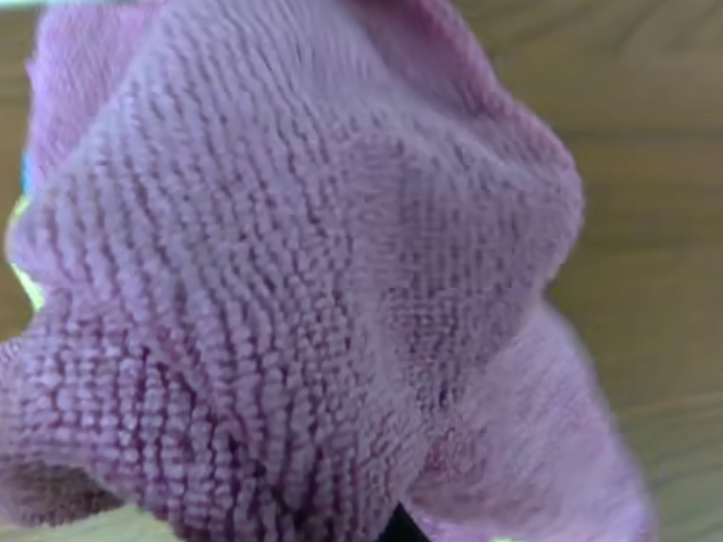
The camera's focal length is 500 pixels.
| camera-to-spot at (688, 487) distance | 0.226 m |
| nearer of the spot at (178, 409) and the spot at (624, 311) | the spot at (178, 409) |
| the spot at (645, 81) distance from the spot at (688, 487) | 0.187 m |
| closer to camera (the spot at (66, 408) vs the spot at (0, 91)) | the spot at (66, 408) |
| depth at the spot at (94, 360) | 0.059 m |
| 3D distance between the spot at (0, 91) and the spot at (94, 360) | 0.227 m |
